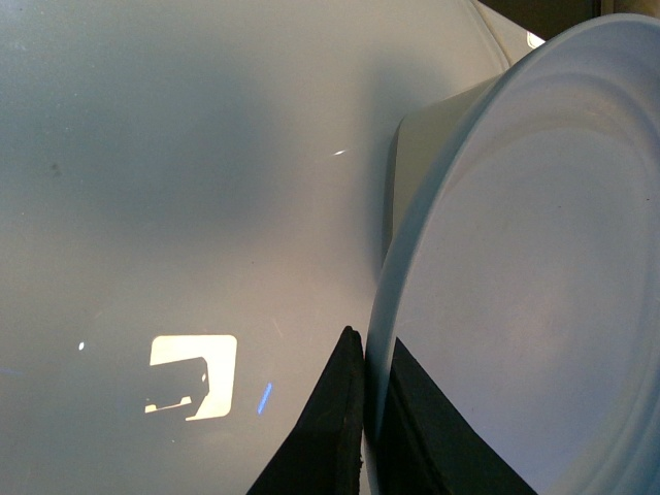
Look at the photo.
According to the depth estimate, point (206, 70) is 15.4 inches from the camera.
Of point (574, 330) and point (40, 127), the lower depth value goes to point (574, 330).
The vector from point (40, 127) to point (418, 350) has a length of 13.6 inches.
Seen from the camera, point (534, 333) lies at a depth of 5.7 inches.
